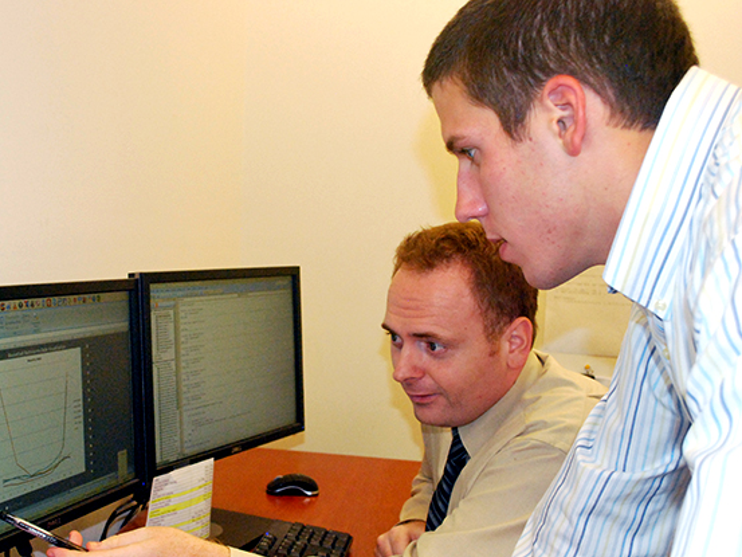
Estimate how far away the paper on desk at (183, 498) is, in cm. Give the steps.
Edge pixels: (207, 459), (207, 538)
Physical size ≈ 13.5 cm
Size in pixels = 538 - 459 = 79 px
Focal length ≈ 710 px
Depth = focal length · physical size / size in pixels = 710 · 13.5 / 79 = 121.3 cm
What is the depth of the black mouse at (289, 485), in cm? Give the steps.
Edge pixels: (266, 486), (319, 487)
Physical size ≈ 12.3 cm
Size in pixels = √((319 - 266)² + (487 - 486)²) = 53 px
Depth = focal length · physical size / size in pixels = 710 · 12.3 / 53 = 164.8 cm
